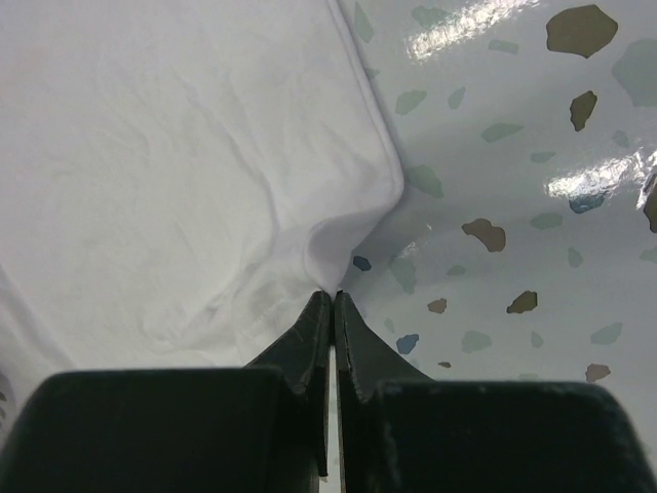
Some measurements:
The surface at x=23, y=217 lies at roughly 30.9 cm from the camera.
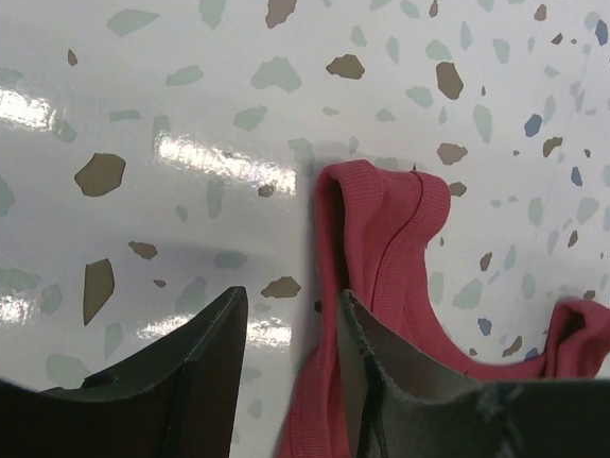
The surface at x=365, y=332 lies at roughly 10.0 cm from the camera.
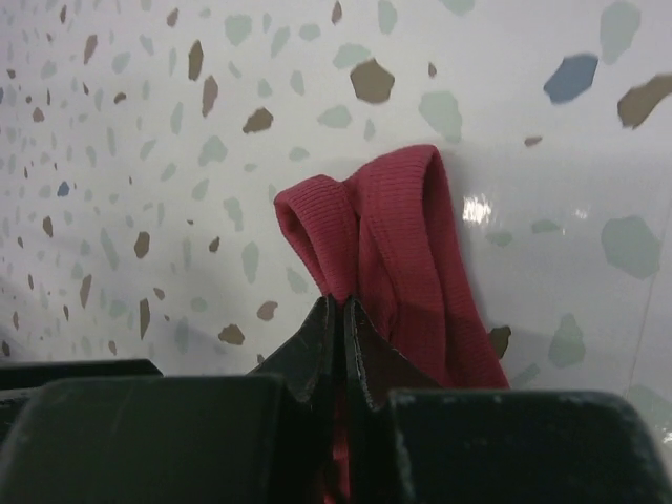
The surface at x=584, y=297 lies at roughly 12.6 cm from the camera.
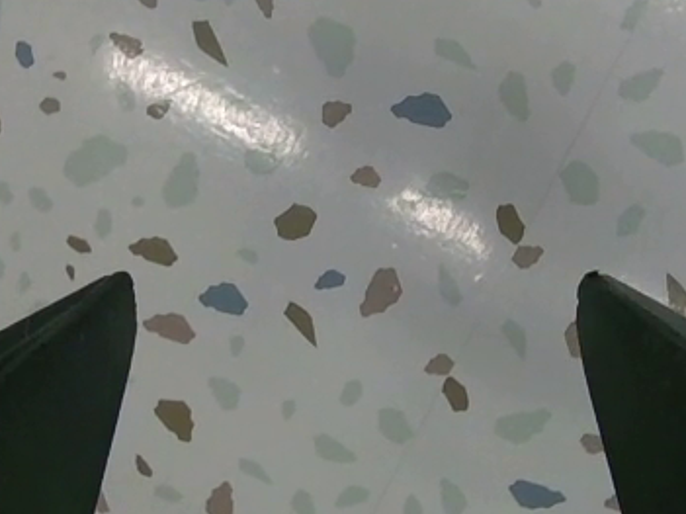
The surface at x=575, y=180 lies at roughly 24.9 cm from the camera.
